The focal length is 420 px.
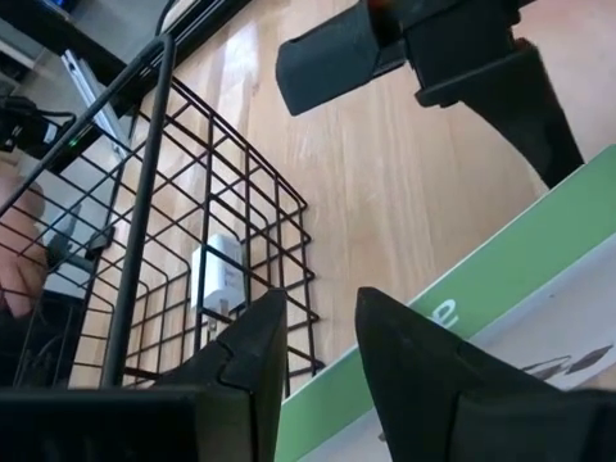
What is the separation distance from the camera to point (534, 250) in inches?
4.41

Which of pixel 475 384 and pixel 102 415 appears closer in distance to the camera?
pixel 102 415

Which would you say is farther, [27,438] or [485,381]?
[485,381]

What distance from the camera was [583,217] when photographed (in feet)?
0.357

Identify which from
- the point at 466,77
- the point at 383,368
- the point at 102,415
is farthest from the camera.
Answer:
the point at 466,77

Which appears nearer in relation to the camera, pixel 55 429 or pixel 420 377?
pixel 55 429

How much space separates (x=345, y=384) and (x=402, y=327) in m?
0.056

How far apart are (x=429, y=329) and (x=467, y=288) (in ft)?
0.141

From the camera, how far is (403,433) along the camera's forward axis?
0.252ft

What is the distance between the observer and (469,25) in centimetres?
11.5

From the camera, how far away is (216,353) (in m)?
0.068

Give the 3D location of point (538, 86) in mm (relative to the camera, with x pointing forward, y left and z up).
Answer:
(121, -65, 41)

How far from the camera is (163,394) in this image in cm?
3.4

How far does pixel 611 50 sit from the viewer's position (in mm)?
201

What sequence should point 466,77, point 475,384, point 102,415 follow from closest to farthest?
point 102,415 → point 475,384 → point 466,77

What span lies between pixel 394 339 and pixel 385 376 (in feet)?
0.035

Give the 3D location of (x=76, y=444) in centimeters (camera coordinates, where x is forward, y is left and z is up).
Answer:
(3.5, 2.0, -1.9)

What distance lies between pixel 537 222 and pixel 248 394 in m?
0.093

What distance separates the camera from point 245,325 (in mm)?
81

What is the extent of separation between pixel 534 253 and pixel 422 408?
2.49 inches

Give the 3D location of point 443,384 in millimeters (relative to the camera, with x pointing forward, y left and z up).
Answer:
(62, -20, -23)

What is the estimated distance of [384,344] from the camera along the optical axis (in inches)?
3.36

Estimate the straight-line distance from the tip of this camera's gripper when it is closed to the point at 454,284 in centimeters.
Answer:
4.0

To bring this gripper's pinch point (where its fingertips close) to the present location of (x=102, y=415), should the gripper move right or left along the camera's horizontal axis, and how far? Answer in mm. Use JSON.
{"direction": "left", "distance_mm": 21}

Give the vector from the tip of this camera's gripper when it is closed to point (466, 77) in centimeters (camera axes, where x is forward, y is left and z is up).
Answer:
(1.0, -4.1, 6.2)

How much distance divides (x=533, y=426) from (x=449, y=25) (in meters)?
0.106
